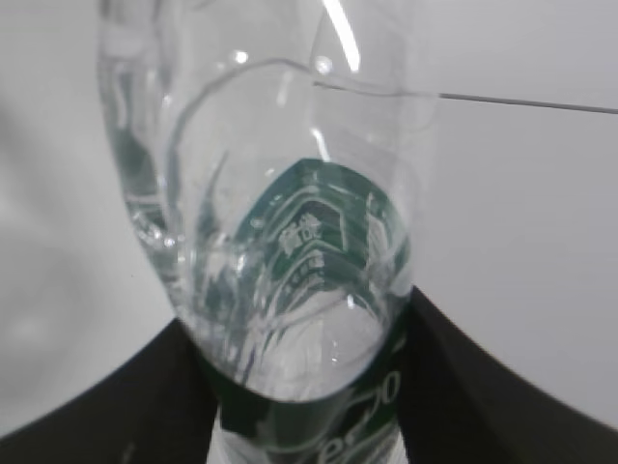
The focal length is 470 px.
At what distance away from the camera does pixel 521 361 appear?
1.300 ft

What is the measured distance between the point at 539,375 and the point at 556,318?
0.050 metres

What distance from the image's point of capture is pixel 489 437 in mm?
61

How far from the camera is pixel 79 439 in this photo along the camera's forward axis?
0.061 m

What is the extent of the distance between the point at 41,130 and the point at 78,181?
35 millimetres

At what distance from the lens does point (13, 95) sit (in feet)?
0.672

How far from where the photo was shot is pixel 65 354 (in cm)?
25.4

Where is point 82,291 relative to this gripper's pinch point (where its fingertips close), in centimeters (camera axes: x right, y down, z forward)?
(-12.4, 1.6, 14.0)

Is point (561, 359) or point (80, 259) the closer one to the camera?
point (80, 259)

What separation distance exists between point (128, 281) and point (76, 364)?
5.7cm

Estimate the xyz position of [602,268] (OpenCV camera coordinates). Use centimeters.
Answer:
(25.0, 4.6, 41.0)

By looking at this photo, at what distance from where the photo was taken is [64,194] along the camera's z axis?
0.787 feet

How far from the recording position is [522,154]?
457mm

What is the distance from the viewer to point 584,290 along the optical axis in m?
0.408

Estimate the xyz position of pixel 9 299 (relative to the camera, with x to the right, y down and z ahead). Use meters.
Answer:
(-0.135, 0.038, 0.214)

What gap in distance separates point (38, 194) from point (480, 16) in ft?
1.371

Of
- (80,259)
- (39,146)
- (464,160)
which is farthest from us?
(464,160)

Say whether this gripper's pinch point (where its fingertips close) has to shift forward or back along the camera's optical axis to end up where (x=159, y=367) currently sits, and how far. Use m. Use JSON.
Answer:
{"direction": "back", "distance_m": 0.040}

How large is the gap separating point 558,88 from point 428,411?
470 millimetres

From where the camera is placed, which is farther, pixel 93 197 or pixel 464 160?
pixel 464 160

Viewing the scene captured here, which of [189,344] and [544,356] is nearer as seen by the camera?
[189,344]

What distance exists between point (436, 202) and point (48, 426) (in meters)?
0.427

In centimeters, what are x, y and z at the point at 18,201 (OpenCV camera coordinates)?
(-13.1, -0.6, 21.4)

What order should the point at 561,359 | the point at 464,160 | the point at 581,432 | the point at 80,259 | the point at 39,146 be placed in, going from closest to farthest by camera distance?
the point at 581,432 < the point at 39,146 < the point at 80,259 < the point at 561,359 < the point at 464,160

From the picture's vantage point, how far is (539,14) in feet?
1.454

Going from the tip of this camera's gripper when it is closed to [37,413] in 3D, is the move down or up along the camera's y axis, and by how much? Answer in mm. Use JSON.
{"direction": "down", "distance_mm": 74}

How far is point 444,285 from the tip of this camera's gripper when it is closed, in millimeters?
332
